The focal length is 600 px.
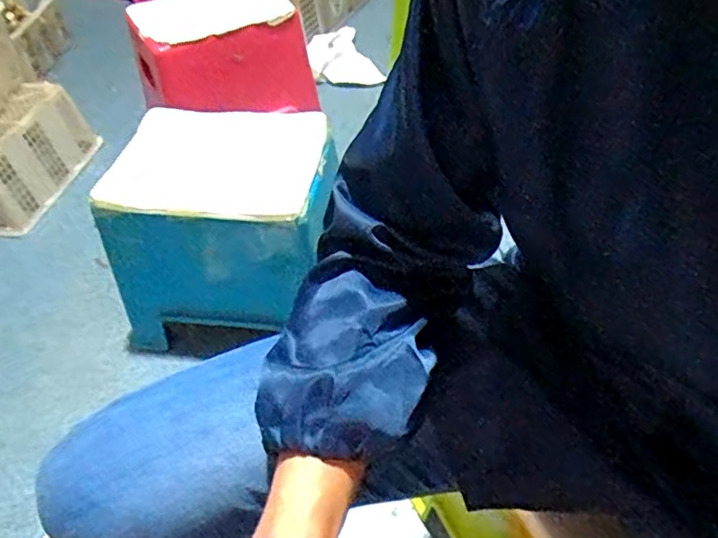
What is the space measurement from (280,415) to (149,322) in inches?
27.05

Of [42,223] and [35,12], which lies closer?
[42,223]

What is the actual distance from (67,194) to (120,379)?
47.4cm

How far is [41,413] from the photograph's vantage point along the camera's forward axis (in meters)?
0.943

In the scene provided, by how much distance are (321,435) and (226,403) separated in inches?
3.55

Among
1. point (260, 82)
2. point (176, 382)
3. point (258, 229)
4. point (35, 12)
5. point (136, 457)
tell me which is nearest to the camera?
point (136, 457)

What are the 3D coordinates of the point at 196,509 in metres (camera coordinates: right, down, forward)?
(-0.098, 0.146, 0.364)

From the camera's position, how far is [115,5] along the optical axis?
2.025m

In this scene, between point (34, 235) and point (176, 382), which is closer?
point (176, 382)

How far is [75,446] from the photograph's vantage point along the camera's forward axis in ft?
1.219

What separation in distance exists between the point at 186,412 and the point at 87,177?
1.181 m

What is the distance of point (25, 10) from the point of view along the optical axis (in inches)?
62.28

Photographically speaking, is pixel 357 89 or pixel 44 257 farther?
pixel 357 89

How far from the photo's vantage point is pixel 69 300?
42.92 inches

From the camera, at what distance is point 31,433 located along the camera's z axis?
0.912 metres

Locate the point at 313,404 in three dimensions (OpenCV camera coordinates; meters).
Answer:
(-0.024, 0.073, 0.323)

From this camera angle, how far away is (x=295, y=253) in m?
0.888

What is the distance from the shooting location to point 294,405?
1.073 feet

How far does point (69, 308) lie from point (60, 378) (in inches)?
5.67

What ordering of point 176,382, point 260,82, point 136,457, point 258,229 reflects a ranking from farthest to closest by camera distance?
1. point 260,82
2. point 258,229
3. point 176,382
4. point 136,457

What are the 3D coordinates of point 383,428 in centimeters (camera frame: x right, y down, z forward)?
(1.3, 8.8, 33.1)

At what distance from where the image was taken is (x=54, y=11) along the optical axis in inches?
64.63

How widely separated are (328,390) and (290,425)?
29 mm
